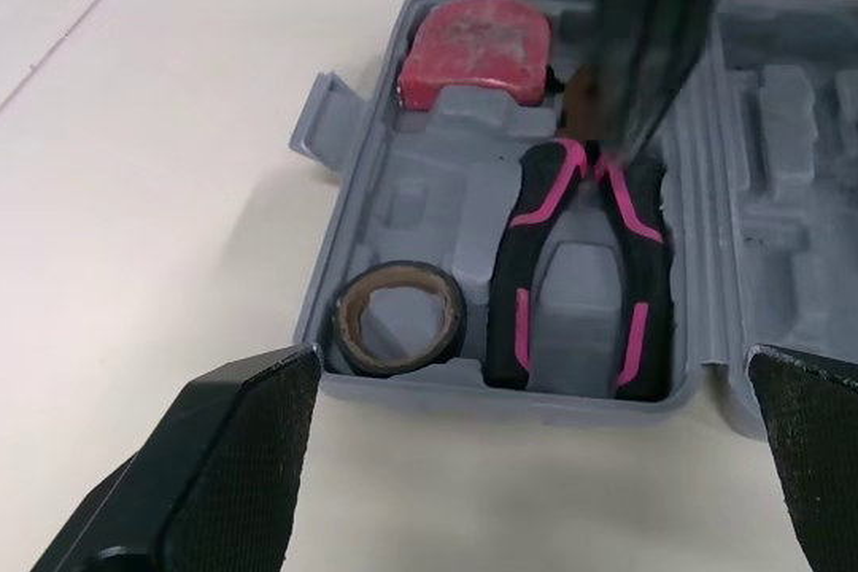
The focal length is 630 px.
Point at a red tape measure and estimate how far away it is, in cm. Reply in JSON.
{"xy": [477, 53], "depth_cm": 25.6}
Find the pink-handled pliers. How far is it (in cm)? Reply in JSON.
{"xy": [647, 278], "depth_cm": 19.6}
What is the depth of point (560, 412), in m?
0.177
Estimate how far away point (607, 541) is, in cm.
17.0
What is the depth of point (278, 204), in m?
0.241
